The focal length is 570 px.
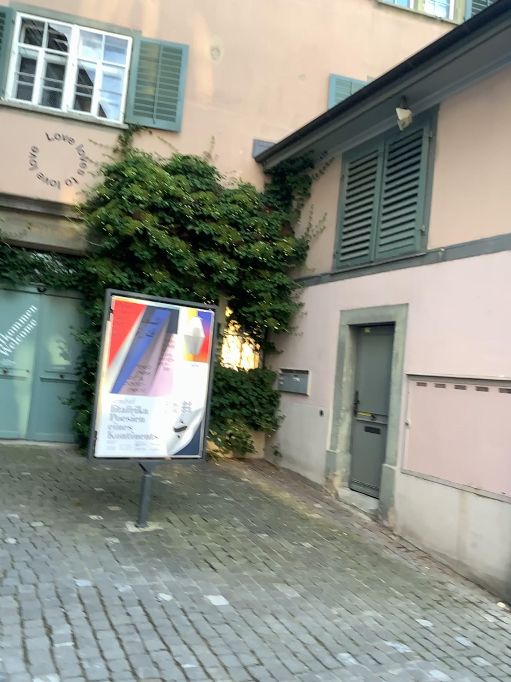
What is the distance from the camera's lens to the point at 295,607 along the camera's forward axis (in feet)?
11.8

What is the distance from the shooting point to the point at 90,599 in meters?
3.23

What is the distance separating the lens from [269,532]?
4.91 m

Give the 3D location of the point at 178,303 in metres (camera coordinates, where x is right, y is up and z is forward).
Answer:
(-0.67, 0.26, 4.99)

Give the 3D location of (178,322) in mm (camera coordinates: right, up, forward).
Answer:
(-669, 98, 4973)

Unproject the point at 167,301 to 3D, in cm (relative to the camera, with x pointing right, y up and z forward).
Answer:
(-76, 29, 498)

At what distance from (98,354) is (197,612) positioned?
7.19 feet

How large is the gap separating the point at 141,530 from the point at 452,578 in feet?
8.35

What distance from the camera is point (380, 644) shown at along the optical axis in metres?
3.31

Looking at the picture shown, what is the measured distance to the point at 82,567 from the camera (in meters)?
3.63

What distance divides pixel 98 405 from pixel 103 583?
4.97 ft

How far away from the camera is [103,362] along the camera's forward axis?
15.1ft

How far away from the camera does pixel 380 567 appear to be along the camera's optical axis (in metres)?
4.55

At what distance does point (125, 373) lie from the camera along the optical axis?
470cm

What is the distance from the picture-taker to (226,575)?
3.87 meters
